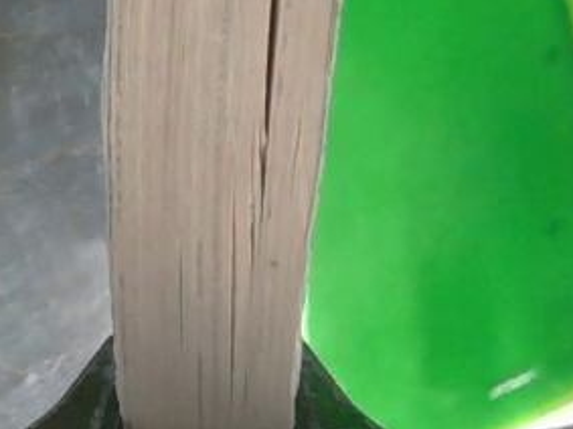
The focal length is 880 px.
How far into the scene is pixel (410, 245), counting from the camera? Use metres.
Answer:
approx. 0.429 m
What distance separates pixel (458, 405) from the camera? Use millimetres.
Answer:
approx. 450 mm
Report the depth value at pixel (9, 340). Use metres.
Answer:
approx. 0.360 m
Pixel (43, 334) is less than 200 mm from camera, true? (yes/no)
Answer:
no
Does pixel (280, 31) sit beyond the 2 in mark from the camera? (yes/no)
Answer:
yes
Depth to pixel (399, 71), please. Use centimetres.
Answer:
approx. 41.6 cm
